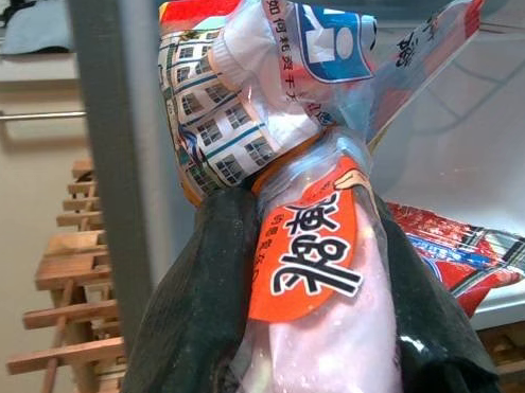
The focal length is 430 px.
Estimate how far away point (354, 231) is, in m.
0.06
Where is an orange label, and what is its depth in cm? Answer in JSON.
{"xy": [307, 247], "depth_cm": 6.3}
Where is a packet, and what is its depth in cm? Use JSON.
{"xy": [262, 70], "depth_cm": 7.9}
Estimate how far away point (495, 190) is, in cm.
44.6
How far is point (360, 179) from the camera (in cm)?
7.1
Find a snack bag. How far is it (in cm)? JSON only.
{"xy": [320, 326], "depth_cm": 5.7}
